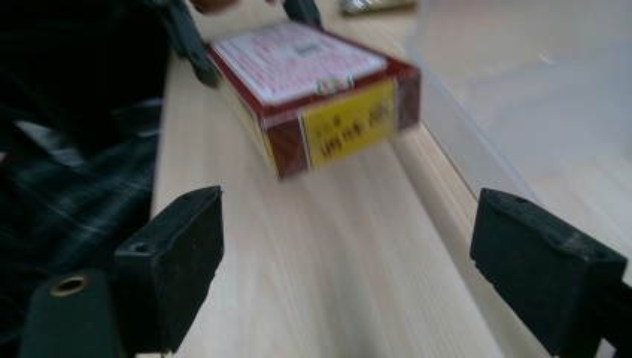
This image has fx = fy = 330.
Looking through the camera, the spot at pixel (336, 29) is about 34.6 centimeters away.
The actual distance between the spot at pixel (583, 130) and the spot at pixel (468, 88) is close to 8.2 centimeters.
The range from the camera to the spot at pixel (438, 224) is 18.9 centimeters.
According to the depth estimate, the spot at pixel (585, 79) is 24.7 centimeters from the camera.
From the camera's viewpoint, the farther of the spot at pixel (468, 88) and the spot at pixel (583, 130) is the spot at pixel (468, 88).
